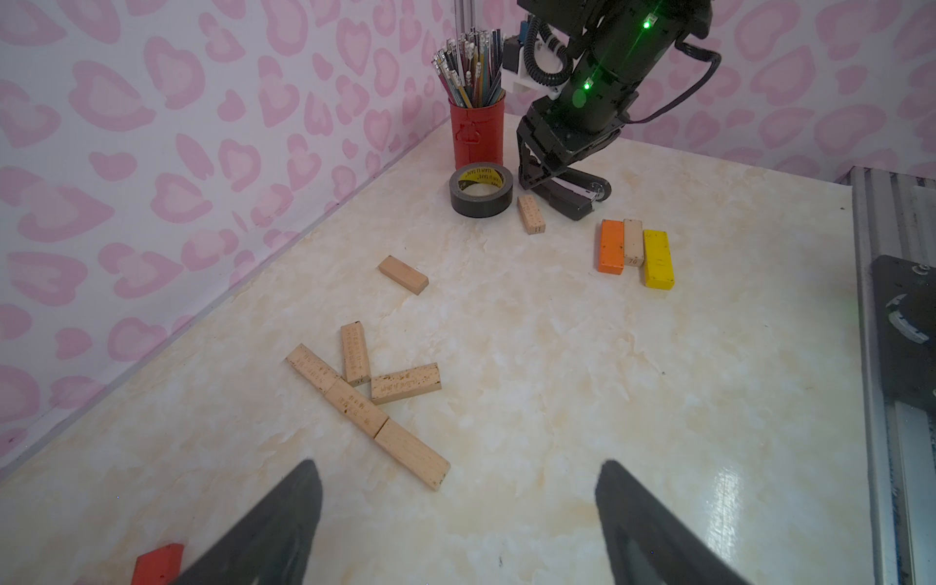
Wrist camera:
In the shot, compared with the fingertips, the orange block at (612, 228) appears higher.
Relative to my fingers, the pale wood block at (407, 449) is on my left.
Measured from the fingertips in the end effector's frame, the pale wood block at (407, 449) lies 0.05 metres to the left, 0.18 metres down and 0.15 metres forward.
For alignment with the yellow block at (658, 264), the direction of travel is right.
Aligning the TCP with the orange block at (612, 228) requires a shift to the right.
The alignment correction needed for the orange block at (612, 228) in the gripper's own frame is 0.22 metres to the right and 0.05 metres down.
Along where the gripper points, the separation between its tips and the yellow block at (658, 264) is 0.32 metres.
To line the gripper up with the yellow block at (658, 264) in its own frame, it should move 0.25 metres to the right and 0.07 metres down.
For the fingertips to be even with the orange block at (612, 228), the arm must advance 0.39 metres.
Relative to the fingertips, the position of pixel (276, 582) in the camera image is lower.
